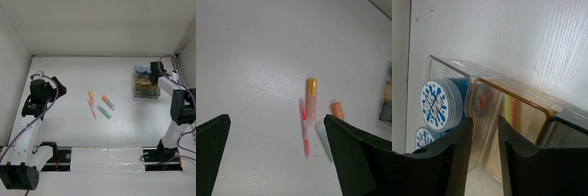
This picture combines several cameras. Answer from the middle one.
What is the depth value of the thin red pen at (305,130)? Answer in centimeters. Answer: 38.9 cm
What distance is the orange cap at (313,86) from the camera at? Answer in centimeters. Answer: 39.4 cm
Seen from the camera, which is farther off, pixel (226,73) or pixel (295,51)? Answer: Pixel (295,51)
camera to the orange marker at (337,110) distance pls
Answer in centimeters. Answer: 43.2 cm
